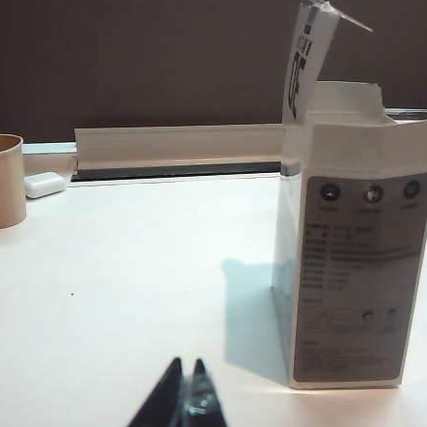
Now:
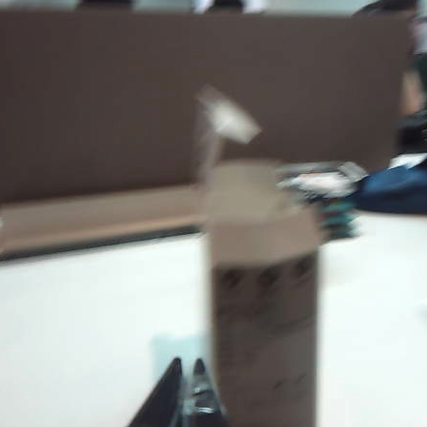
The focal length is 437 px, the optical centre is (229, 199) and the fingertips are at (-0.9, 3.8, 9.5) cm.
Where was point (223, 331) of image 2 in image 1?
[311, 251]
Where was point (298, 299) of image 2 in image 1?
[405, 225]
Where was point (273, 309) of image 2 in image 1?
[374, 232]
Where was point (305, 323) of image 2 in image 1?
[409, 251]
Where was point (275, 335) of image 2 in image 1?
[372, 261]
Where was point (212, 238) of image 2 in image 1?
[310, 143]
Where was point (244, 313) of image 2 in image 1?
[338, 233]
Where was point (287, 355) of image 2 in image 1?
[383, 283]
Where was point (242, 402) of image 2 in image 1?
[325, 328]
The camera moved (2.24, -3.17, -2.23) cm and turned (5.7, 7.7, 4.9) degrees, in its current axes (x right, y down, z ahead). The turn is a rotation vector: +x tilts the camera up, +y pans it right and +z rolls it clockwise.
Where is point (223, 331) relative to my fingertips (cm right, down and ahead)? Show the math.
Same point in image 1: (311, 251)
Lens distortion: small
With the camera's turn undone = (311, 251) rotated by (-5.7, -7.7, -4.9) degrees = (258, 290)
Parallax in y = 290 - 331 = -41 px
Pixels from centre = 290 - 199 = 91 px
Depth = (focal length * move down - pixels from centre * move ahead) / parallax = (437 * (-3.17) - 91 * (-2.23)) / (-41) = (-1385.29 - (-202.93)) / (-41) = -1182.36 / (-41) = 28.8 cm
Right of the camera = (x - centre x) * depth / focal length = (223 - 229) * 28.8 / 437 = -0.4 cm
Down from the camera = (y - centre y) * depth / focal length = (331 - 199) * 28.8 / 437 = 8.7 cm
From the fingertips = (right, down, depth) - fingertips = (-0.4, 8.7, 28.8) - (-0.9, 3.8, 9.5) = (0.5, 4.9, 19.3) cm
If I closed now, would that point be between the fingertips? no
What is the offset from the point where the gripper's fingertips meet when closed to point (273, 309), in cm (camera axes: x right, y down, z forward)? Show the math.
Same point in image 1: (374, 232)
Lens distortion: small
With the camera's turn undone = (374, 232) rotated by (-5.7, -7.7, -4.9) degrees = (316, 264)
Parallax in y = 264 - 309 = -45 px
Pixels from centre = 264 - 199 = 65 px
Depth = (focal length * move down - pixels from centre * move ahead) / parallax = (437 * (-3.17) - 65 * (-2.23)) / (-45) = (-1385.29 - (-144.95)) / (-45) = -1240.34 / (-45) = 27.6 cm
Right of the camera = (x - centre x) * depth / focal length = (273 - 229) * 27.6 / 437 = 2.8 cm
Down from the camera = (y - centre y) * depth / focal length = (309 - 199) * 27.6 / 437 = 6.9 cm
From the fingertips = (right, down, depth) - fingertips = (2.8, 6.9, 27.6) - (-0.9, 3.8, 9.5) = (3.7, 3.1, 18.1) cm
If I closed now, would that point be between the fingertips? no
